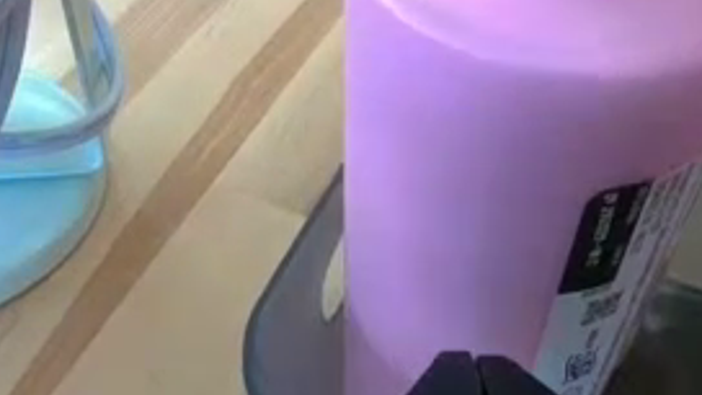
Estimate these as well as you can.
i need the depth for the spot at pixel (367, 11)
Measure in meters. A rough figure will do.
Around 0.09 meters

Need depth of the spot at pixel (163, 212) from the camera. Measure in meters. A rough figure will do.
Around 0.25 meters

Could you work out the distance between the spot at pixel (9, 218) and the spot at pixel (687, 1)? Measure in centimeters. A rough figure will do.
Around 20 centimeters

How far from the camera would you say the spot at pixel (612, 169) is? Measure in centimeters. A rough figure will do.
Around 9 centimeters

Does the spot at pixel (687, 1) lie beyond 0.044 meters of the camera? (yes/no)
Yes

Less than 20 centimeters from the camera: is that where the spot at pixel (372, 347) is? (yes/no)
Yes

